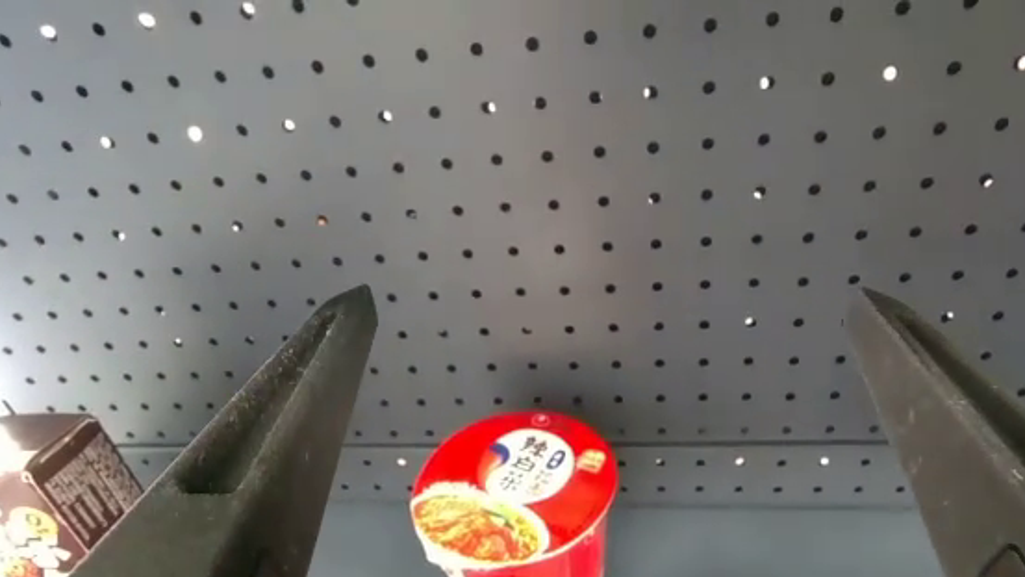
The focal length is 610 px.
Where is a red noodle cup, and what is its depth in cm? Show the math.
Location: (516, 483)
Endpoints: (413, 518), (602, 543)
Apparent size = sqrt((602 - 413)^2 + (543 - 518)^2) = 191 px
Physical size ≈ 8.8 cm
Depth = focal length * physical size / apparent size = 610 * 8.8 / 191 = 28.1 cm
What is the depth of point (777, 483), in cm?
38.6
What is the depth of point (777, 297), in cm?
32.0
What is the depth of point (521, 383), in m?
0.366
